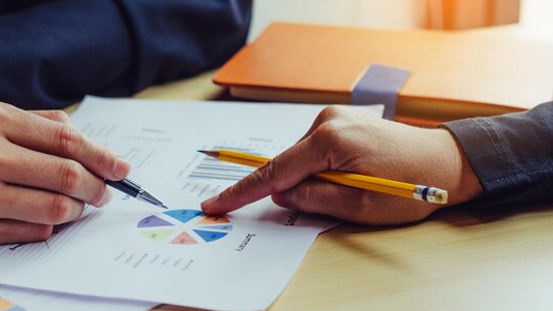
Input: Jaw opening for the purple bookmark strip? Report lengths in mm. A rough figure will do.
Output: The purple bookmark strip: about 39 mm.
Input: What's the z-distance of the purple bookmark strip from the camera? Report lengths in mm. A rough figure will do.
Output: Its depth is about 731 mm.
